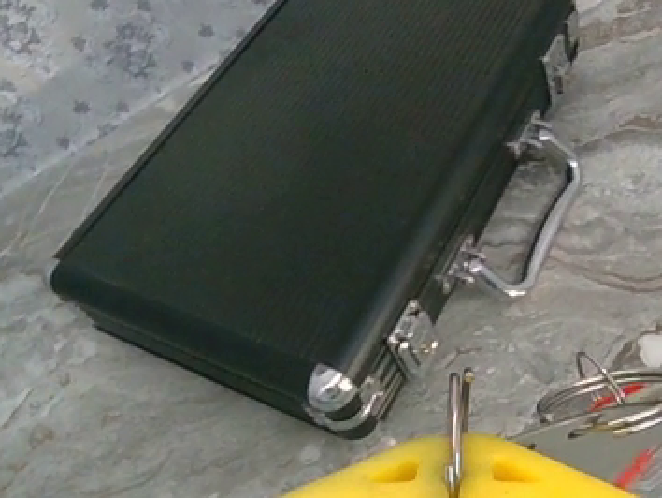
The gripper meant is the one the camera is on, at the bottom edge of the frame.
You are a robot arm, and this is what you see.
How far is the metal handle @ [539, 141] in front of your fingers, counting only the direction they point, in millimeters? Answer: 329 millimeters
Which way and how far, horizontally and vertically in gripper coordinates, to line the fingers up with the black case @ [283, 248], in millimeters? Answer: 82 millimeters left and 107 millimeters down
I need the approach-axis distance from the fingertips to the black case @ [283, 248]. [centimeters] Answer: 25.3 centimeters
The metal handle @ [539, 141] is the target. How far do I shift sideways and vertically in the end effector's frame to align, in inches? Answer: 2.1 inches right and 3.1 inches down
